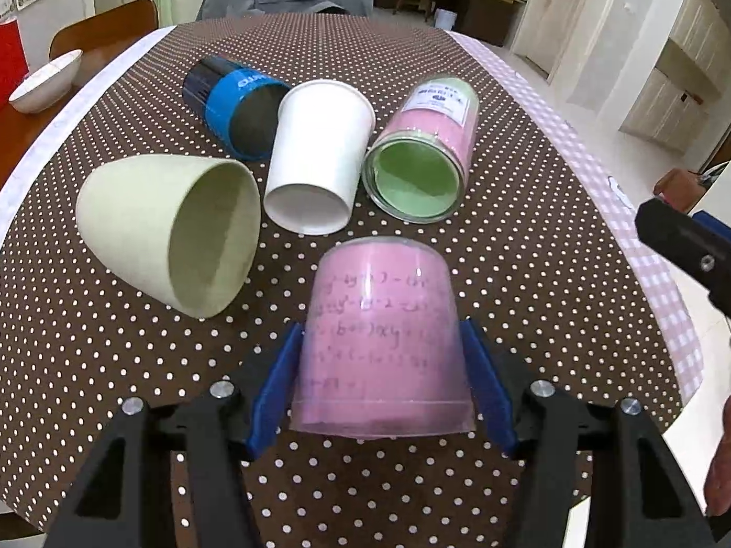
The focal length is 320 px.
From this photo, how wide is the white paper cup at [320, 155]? Approximately 56 mm.
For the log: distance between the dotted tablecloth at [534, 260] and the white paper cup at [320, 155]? My estimate is 168 mm.
